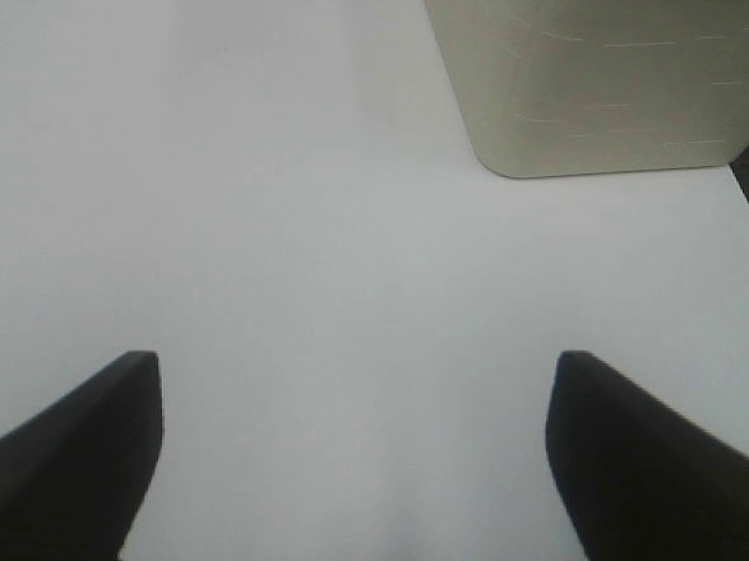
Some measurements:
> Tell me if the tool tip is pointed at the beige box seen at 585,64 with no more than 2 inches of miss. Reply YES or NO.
NO
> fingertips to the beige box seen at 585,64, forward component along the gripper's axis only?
Around 27.2 centimeters forward.
